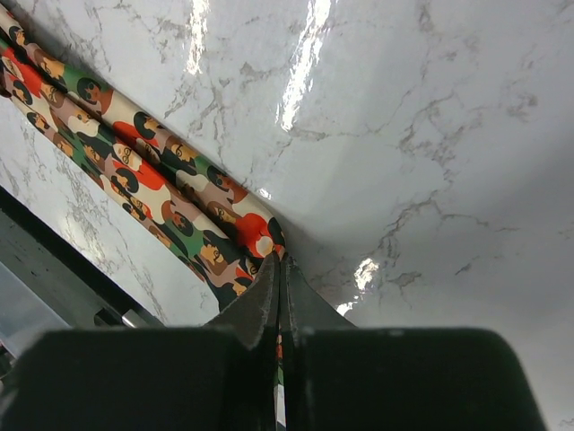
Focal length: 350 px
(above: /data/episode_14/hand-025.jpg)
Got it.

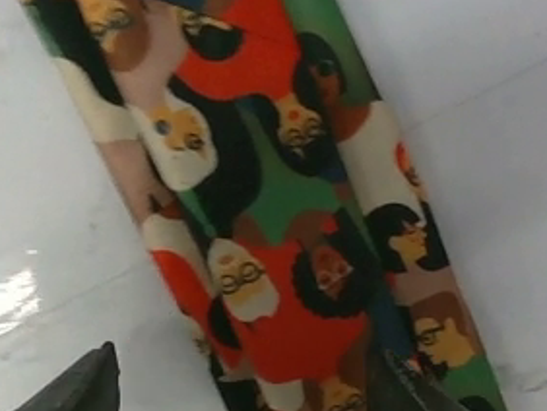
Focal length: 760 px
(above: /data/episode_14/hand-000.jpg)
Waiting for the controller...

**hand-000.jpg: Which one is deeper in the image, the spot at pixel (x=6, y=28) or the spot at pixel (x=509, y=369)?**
The spot at pixel (x=509, y=369), I'd say.

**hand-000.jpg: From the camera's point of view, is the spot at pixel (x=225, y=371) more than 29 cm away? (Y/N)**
N

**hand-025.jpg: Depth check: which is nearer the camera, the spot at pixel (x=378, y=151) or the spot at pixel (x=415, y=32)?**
The spot at pixel (x=415, y=32) is nearer.

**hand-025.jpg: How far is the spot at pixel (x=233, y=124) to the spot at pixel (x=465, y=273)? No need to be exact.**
10 cm or so.

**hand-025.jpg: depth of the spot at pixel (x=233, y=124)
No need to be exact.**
Looks like 14 cm.

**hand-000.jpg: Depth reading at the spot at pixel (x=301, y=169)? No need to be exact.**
The spot at pixel (x=301, y=169) sits about 14 cm away.

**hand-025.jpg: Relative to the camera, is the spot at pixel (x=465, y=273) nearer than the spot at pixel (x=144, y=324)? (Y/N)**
Y

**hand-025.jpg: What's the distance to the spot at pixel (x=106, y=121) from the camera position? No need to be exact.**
18 cm, roughly.

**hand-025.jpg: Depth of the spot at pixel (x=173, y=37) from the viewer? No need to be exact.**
Depth: 14 cm.

